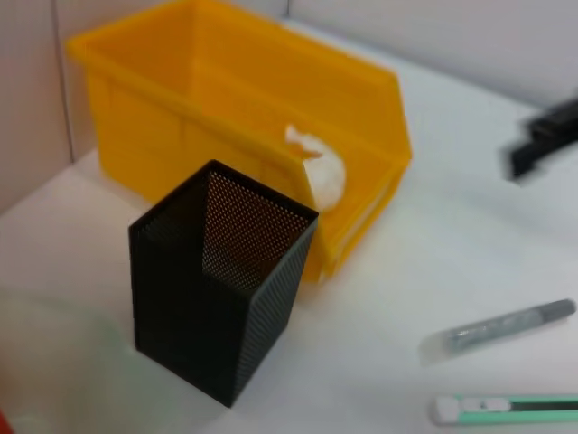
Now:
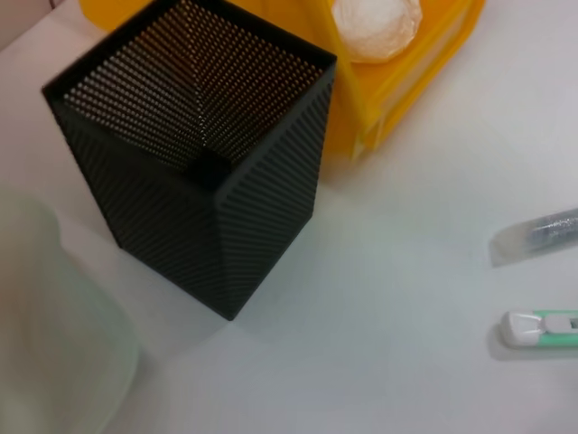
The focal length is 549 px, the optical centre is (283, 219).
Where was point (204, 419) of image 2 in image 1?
out of view
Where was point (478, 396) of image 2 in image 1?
out of view
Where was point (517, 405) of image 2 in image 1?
out of view
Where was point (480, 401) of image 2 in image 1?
out of view
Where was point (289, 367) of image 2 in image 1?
out of view
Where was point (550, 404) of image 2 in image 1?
out of view
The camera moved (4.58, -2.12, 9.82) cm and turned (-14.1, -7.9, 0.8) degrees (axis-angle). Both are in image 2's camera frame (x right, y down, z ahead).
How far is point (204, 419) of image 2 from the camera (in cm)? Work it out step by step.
In image 1: out of view, so can't triangulate
Estimated depth ≈ 27.0 cm
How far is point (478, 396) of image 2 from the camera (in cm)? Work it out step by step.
In image 1: out of view, so can't triangulate
Estimated depth ≈ 27.7 cm
